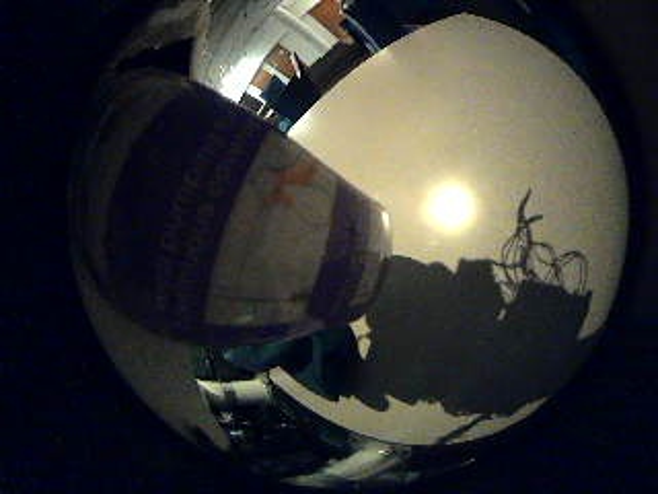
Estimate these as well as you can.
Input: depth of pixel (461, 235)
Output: 0.121 m
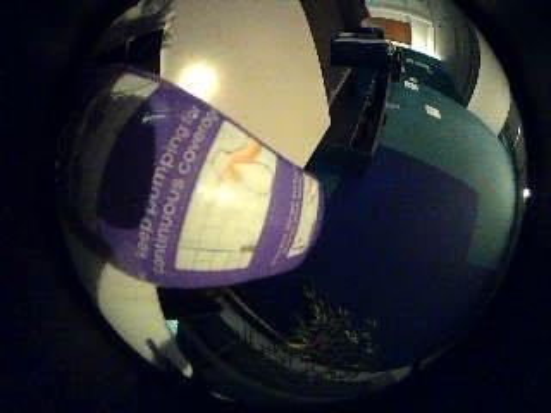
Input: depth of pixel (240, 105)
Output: 0.263 m
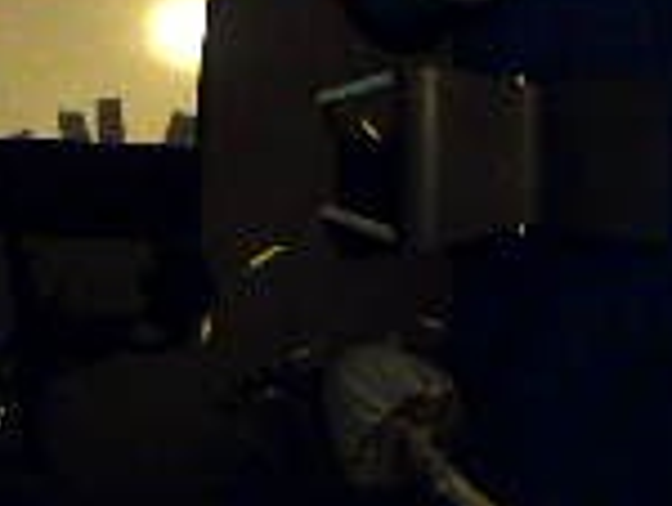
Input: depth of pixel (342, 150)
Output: 1.128 m
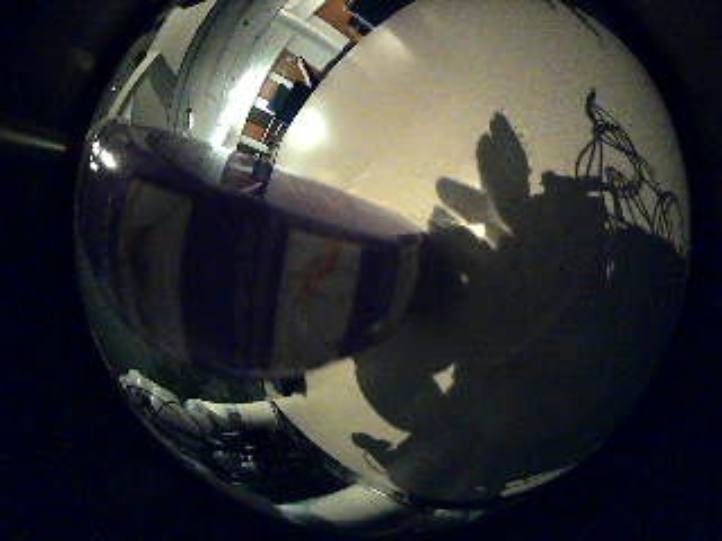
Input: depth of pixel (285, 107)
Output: 1.135 m
